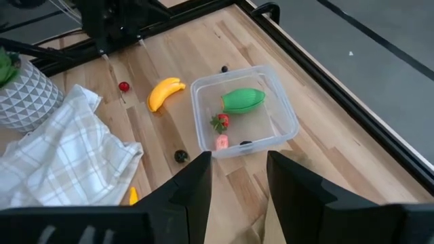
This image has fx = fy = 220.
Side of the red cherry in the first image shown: left.
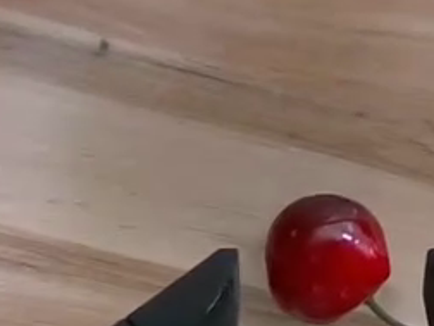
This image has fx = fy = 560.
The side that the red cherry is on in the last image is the right.
